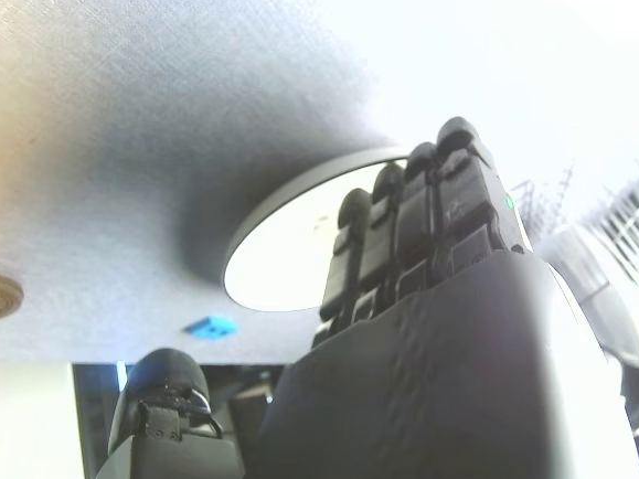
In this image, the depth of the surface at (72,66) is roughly 13.0 cm.
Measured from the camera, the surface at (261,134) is 18.3 cm away.
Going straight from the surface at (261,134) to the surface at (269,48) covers 4.1 cm.
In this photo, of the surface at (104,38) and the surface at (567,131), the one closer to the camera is the surface at (104,38).
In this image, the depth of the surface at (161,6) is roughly 12.7 cm.
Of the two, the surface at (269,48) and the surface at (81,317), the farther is the surface at (81,317).
